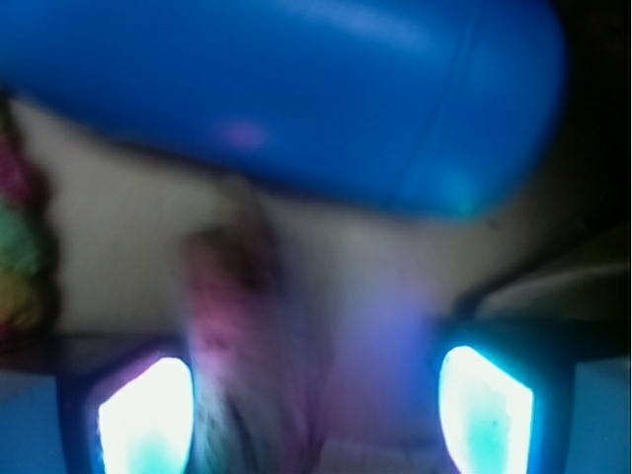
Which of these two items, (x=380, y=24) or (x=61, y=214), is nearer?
(x=380, y=24)

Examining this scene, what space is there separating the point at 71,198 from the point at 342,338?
0.206ft

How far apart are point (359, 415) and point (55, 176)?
8.2 cm

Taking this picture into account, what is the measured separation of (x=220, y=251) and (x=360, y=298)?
0.032 metres

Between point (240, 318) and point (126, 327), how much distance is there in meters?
0.023

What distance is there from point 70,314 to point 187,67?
0.176 feet

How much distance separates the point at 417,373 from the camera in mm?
73

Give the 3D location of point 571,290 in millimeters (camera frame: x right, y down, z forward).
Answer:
(66, 12, 74)

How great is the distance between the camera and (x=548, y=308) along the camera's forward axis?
0.075 meters

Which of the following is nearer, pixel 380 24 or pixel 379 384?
pixel 380 24

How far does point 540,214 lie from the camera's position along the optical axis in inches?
2.98

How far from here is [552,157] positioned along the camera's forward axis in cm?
7.6

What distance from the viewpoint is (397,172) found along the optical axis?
0.174 feet

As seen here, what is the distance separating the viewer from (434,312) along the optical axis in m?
0.073

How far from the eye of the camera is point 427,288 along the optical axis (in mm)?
72

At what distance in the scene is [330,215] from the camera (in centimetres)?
6.9

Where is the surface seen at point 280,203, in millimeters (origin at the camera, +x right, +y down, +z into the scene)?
(-4, -8, 68)

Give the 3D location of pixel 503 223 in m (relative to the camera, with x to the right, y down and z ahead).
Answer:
(0.048, -0.004, 0.075)

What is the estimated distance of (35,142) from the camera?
6.2 centimetres

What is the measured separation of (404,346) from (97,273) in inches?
2.63
